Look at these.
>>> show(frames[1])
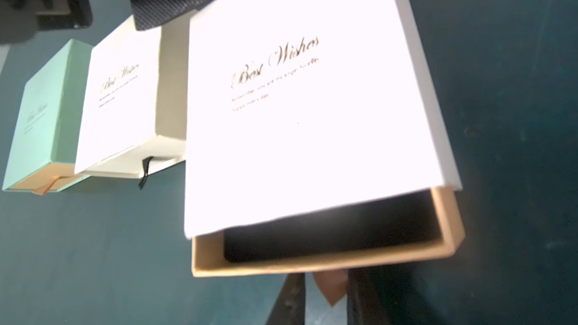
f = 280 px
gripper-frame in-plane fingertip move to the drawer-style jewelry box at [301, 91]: Left: 0.9 cm / up: 5.5 cm
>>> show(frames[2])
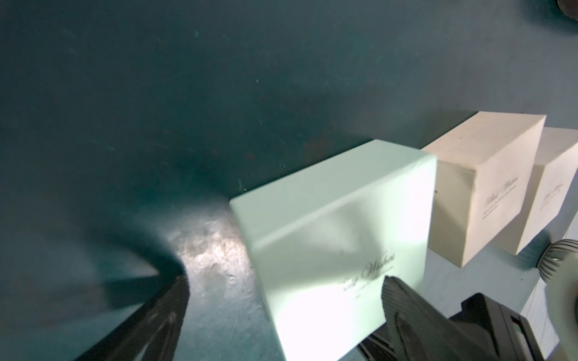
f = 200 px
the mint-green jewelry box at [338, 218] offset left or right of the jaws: Right: 1.9 cm
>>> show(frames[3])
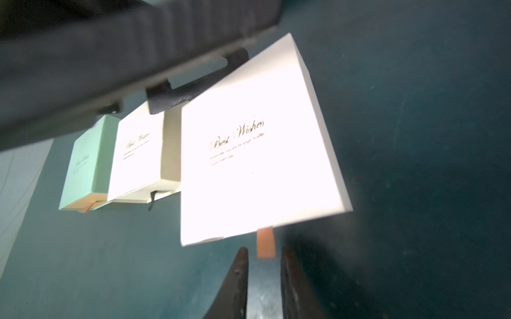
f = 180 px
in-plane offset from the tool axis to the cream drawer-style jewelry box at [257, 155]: Left: 0.5 cm / up: 4.7 cm
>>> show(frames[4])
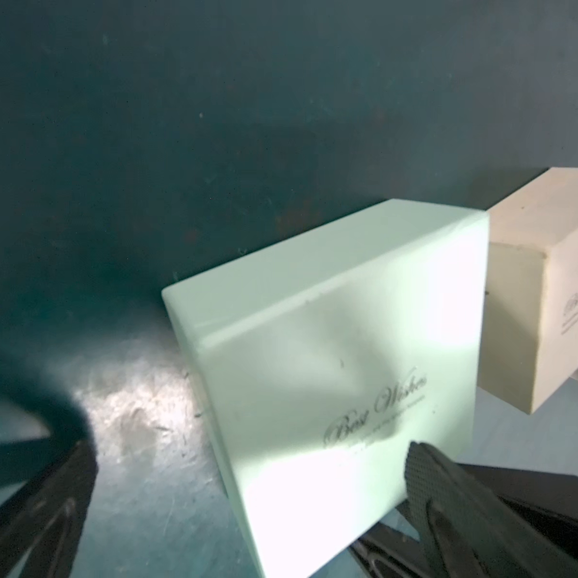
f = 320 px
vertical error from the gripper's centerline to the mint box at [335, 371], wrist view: Up: 3.3 cm
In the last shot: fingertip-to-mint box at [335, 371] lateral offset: Right: 2.0 cm
